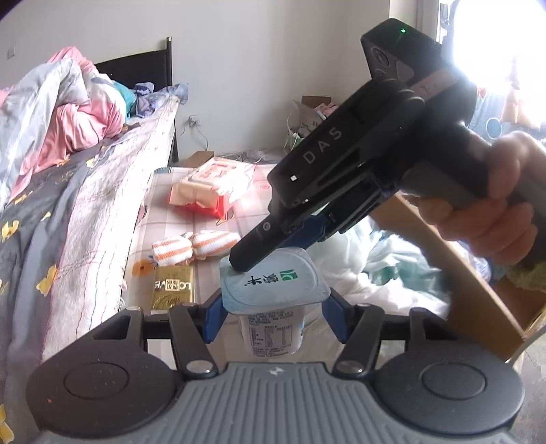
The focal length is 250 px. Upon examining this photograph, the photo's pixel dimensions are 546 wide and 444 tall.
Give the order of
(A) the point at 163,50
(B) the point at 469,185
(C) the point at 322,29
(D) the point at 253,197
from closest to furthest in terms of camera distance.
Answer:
(B) the point at 469,185 → (D) the point at 253,197 → (A) the point at 163,50 → (C) the point at 322,29

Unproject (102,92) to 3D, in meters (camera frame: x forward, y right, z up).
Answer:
(0.687, -0.666, 0.537)

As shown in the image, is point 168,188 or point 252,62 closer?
point 168,188

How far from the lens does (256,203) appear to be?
515mm

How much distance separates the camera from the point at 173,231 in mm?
422

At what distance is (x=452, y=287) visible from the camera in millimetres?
243

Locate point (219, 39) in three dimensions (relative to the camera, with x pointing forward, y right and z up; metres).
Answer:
(1.396, -0.405, 1.376)

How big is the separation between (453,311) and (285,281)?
0.801 feet

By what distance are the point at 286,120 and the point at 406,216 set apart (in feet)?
6.061

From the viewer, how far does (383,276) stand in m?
0.241

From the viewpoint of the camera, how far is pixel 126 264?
34.2 cm

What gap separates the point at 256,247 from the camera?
134mm

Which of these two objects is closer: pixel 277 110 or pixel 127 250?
pixel 127 250

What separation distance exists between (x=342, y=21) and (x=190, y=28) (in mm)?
1179

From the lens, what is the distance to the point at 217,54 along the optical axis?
1460 millimetres

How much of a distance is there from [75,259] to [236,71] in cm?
179.3

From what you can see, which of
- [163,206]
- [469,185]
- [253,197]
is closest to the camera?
[469,185]

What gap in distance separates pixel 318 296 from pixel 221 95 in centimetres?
191.6

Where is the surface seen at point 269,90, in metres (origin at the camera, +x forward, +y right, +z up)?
(1.748, -0.057, 1.098)

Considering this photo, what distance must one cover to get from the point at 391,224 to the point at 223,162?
37.7 centimetres

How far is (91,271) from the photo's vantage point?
25.2 cm

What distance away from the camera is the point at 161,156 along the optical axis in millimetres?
718

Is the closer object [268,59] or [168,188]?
[168,188]
